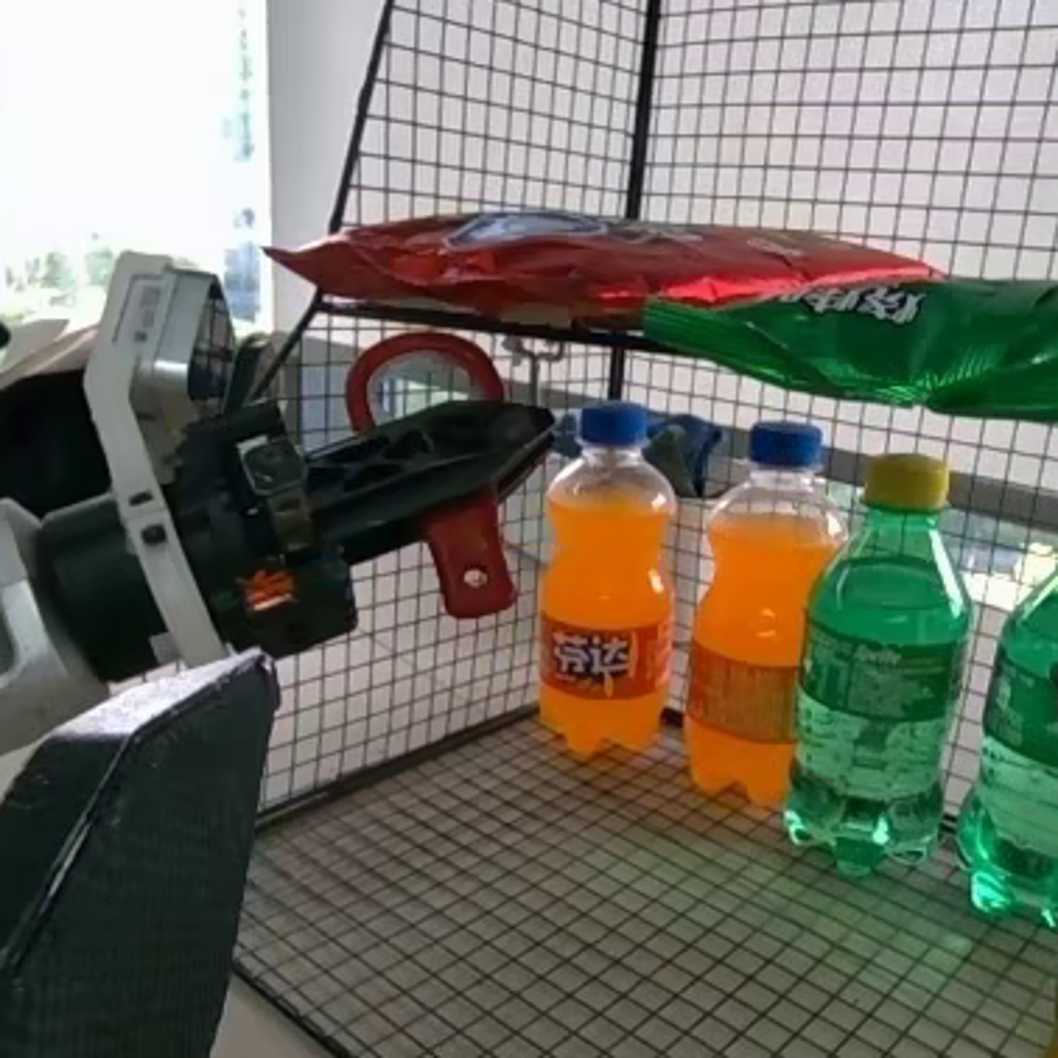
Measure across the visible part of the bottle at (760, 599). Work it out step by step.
Physical size ≈ 15.5 cm
Endpoints: (717, 789), (800, 426)
Size in the image = √((800 − 717)² + (789 − 426)²) = 372 px
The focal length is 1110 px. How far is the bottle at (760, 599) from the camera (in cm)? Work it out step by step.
Distance = focal length × physical size ÷ size in the image = 1110 × 15.5 ÷ 372 = 46.2 cm
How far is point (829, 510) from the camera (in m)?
0.45
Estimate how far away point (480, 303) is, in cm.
31.2
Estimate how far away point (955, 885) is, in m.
0.42
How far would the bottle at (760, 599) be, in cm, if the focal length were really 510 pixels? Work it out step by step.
Distance = focal length × physical size ÷ size in the image = 510 × 15.5 ÷ 372 = 21.2 cm
